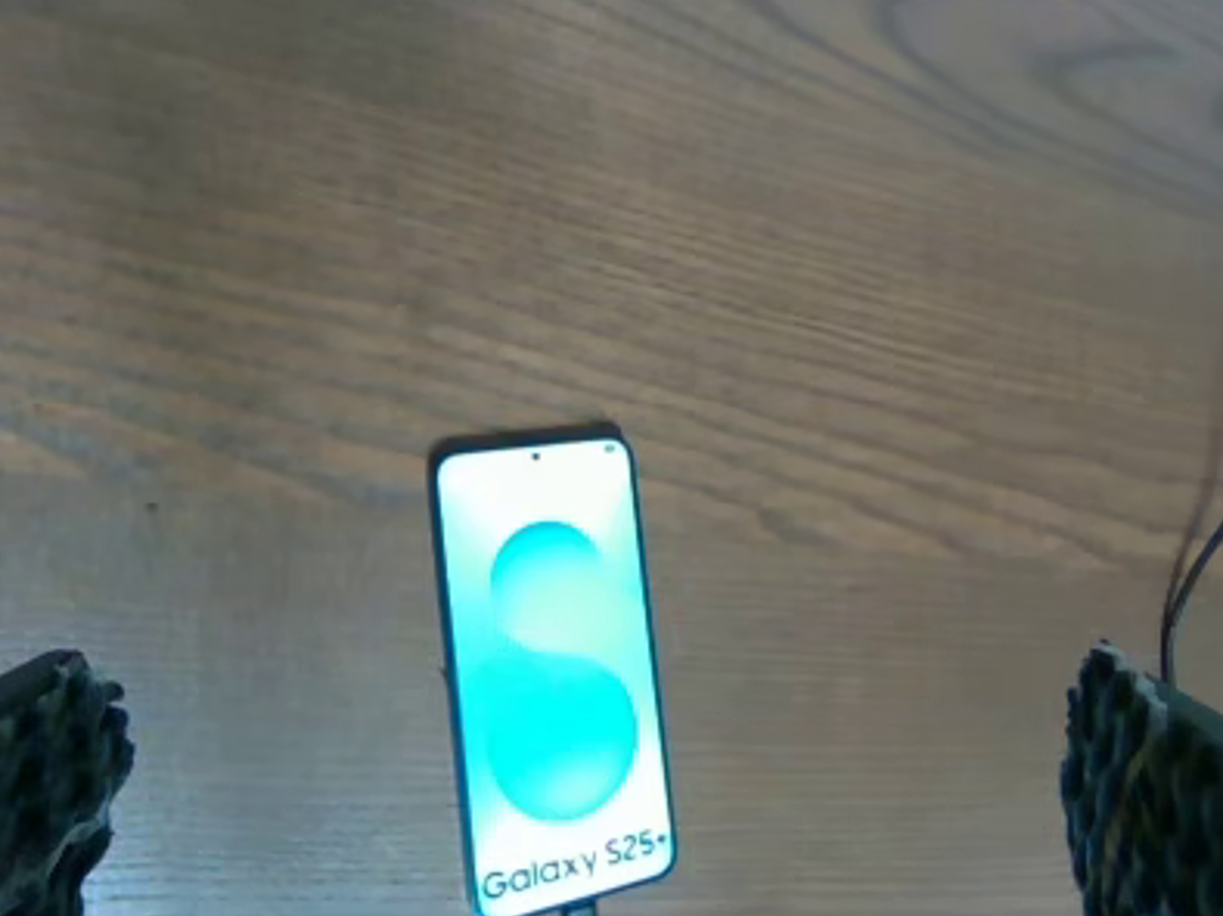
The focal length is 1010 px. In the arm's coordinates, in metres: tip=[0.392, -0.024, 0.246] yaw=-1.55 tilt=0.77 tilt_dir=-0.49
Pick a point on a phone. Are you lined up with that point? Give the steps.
Phone: at (544, 588)
Going straight down, the gripper lands at: (261, 613)
Error right in the picture ≈ 0.092 m
Error up in the picture ≈ 0.008 m
Picture right, in the arm's axes = (cos(yaw), sin(yaw)) = (cos(-1.55), sin(-1.55)) = (0.021, -1.000)
Picture up, in the arm's axes = (-sin(yaw), cos(yaw)) = (1.000, 0.021)
Move = error right × picture right + error up × picture up = 0.092 × (0.021, -1.000) + 0.008 × (1.000, 0.021) = (0.010, -0.092) m
Goal = tip + move = (0.392, -0.024) + (0.010, -0.092) = (0.402, -0.116) m
Length of the move = √(0.010² + (-0.092)²) = 0.093 m
Lined up (within 0.02 m)? 0.093 ≥ 0.02, so no
